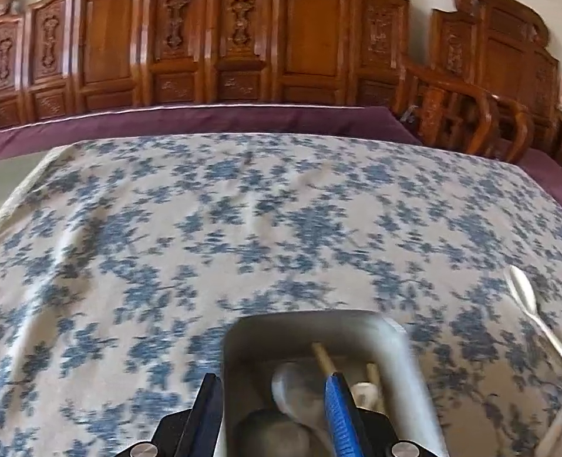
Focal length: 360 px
Question: The spot at [461, 26] closer than 80 in to the lens? Reply YES or NO.
Answer: YES.

Question: Estimate how far from the lens the spot at [156, 402] is. Measure in inches. Reply in plain English.
Answer: The distance from the camera to the spot at [156, 402] is 8.7 in.

Question: Note to self: check how much farther the spot at [414, 60] is from the camera than the spot at [464, 148]. Measure in inches. Reply in plain English.
Answer: The depth offset of the spot at [414, 60] relative to the spot at [464, 148] is 14.5 in.

Question: Along the viewing direction, how far away is the spot at [13, 103] (inches)? Reply in plain English.
Answer: The depth of the spot at [13, 103] is 42.0 in.

Question: Can you measure the spot at [464, 148] to the spot at [461, 26] (inches)? Reply in plain English.
Answer: Going straight from the spot at [464, 148] to the spot at [461, 26] covers 27.6 in.

